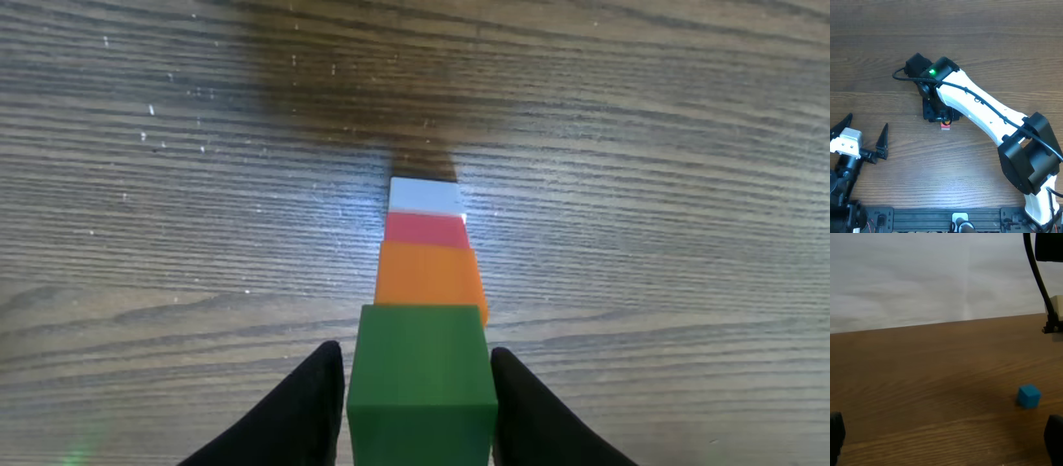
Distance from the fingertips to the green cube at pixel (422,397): 2.4 centimetres.
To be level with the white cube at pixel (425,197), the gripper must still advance 6.9 centimetres.
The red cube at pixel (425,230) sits 4.5 centimetres from the gripper's fingertips.
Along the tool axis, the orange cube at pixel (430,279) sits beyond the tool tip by 1.7 centimetres.
